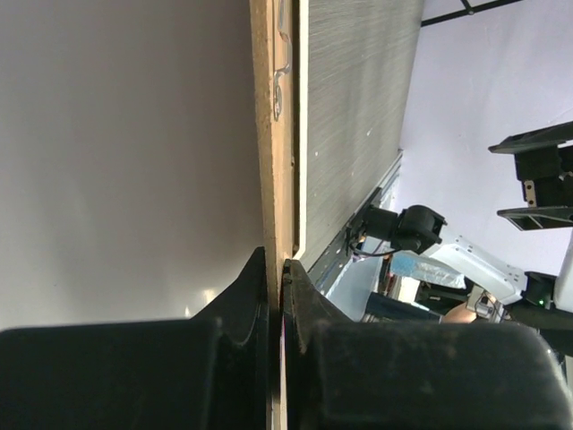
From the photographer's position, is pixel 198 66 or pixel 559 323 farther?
pixel 559 323

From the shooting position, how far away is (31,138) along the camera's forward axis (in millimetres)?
178

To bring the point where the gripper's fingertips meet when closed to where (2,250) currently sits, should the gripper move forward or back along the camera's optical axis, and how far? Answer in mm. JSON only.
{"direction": "forward", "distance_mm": 30}

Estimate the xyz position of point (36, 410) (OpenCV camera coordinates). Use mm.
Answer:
(-19, 15, 29)

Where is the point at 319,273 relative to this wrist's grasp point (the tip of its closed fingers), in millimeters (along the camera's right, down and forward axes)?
(57, 79, 497)

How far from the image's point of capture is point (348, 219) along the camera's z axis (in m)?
0.730

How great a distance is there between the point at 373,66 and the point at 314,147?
0.223 m

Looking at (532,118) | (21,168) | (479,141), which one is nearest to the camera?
(21,168)

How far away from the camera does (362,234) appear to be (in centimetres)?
78.7

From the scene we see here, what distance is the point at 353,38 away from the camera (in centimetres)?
49.9

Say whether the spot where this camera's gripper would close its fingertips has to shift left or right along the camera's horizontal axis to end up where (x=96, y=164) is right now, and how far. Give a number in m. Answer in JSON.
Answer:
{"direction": "left", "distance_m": 0.102}

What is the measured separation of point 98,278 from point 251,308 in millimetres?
179

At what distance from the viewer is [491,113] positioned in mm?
882

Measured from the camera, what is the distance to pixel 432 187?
1043 millimetres

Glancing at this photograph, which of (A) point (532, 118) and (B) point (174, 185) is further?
(A) point (532, 118)

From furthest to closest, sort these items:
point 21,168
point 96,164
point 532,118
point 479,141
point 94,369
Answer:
point 479,141 → point 532,118 → point 96,164 → point 21,168 → point 94,369

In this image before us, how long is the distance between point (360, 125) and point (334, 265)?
25.4 cm

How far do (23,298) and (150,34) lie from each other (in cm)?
15.8

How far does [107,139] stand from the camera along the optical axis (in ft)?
0.700

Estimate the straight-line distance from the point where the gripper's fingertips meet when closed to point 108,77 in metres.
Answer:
0.140

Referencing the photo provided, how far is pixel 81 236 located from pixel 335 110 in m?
0.374

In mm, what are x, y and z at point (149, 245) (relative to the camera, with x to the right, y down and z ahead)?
(-94, 21, 267)

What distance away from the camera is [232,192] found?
0.340m

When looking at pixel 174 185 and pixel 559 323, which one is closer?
pixel 174 185

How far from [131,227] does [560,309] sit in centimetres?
75.9

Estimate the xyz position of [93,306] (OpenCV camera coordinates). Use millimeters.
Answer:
(-118, 56, 237)

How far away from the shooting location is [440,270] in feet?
3.271
